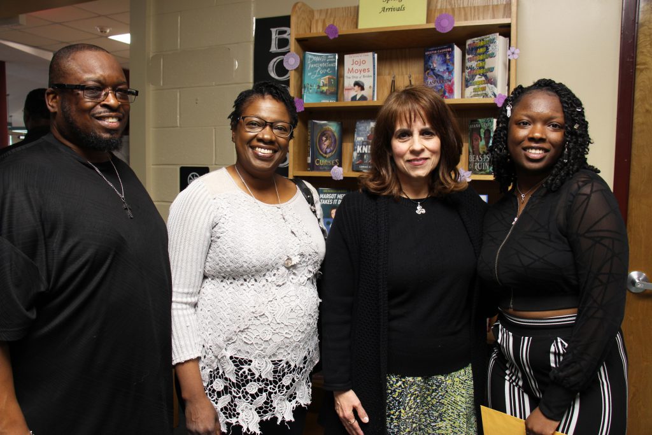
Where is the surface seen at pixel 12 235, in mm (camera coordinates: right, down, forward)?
(-628, 36, 913)

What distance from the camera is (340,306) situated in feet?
4.48

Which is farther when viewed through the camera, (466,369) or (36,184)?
(466,369)

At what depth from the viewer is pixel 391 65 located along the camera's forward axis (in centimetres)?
245

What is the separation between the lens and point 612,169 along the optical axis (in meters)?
2.13

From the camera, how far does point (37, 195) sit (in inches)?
38.0

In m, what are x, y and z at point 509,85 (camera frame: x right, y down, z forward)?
(0.84, -0.60, 2.09)

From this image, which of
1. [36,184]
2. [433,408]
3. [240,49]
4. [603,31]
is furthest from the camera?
[240,49]

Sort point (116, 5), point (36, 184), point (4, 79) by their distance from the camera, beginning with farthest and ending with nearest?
1. point (4, 79)
2. point (116, 5)
3. point (36, 184)

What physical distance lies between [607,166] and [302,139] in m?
1.49

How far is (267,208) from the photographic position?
1.39 m

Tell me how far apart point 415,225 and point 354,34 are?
1300 millimetres

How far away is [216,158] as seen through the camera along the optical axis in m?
2.84

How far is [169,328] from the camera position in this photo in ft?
4.06

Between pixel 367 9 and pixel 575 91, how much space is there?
108 centimetres

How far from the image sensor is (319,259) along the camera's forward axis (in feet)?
4.75

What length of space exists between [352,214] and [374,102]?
105cm

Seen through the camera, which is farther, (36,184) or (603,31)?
(603,31)

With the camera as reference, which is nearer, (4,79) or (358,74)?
(358,74)

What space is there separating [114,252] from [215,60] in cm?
204

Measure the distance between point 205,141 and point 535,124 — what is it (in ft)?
6.90

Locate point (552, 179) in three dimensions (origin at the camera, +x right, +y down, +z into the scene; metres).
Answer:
(0.61, -0.10, 1.23)

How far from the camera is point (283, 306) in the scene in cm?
132
